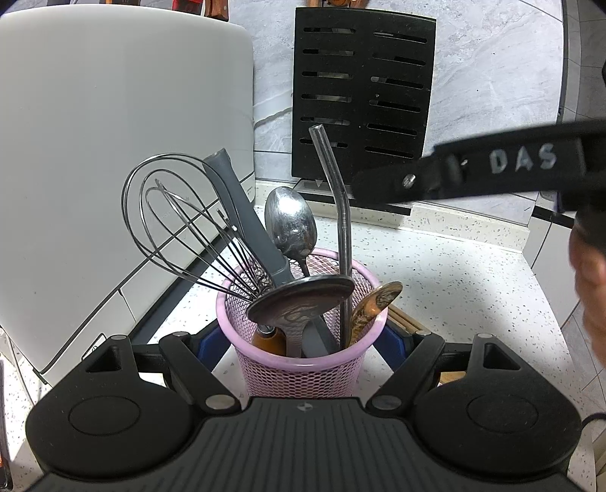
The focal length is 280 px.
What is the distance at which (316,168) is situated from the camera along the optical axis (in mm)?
355

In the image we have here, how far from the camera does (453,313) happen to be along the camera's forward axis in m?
0.256

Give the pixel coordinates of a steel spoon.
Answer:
(292,227)

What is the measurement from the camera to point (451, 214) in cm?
36.1

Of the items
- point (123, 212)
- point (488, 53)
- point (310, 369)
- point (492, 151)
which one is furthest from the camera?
point (488, 53)

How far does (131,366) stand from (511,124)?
0.450m

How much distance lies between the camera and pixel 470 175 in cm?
7.6

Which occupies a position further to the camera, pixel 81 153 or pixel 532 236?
pixel 532 236

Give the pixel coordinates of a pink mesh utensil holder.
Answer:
(303, 373)

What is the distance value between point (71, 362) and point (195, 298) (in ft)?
0.462

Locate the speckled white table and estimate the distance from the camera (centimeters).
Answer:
(454, 288), 28.6 centimeters

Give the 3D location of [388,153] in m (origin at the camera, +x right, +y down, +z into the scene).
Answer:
(0.106, -0.120, 0.314)

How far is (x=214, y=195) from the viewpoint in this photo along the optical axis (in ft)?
0.982

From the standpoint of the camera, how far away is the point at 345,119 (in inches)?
12.13

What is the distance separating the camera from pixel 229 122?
298 mm

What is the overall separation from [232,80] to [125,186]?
0.195 m

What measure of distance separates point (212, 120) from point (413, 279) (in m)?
0.279

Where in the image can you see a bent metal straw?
(342, 223)

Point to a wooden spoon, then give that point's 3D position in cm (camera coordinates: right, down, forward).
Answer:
[372, 307], at (3.2, 2.4, 11.9)

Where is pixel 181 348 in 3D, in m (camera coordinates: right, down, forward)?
(-0.040, 0.033, 0.087)

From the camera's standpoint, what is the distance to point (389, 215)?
390 millimetres

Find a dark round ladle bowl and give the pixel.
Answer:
[301,303]

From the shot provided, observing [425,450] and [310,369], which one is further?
[310,369]
